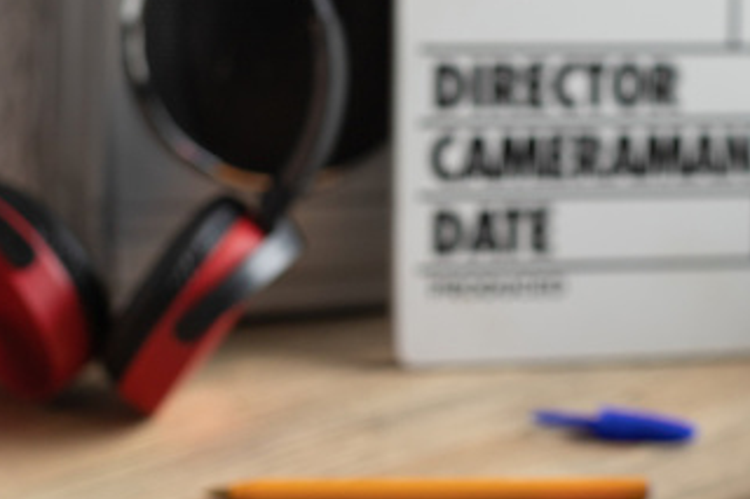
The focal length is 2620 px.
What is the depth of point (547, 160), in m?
0.91
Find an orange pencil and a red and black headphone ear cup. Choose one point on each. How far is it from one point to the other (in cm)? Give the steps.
Orange pencil: at (441, 490), depth ≈ 80.6 cm
Red and black headphone ear cup: at (193, 298), depth ≈ 84.0 cm
Gap across the image ≈ 9.9 cm
Depth gap = 84.0 − 80.6 = 3.4 cm
Distance = √(gap across the image² + depth gap²) = √(9.9² + 3.4²) = 10.5 cm
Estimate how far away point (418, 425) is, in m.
0.86
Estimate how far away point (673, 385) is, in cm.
90.8
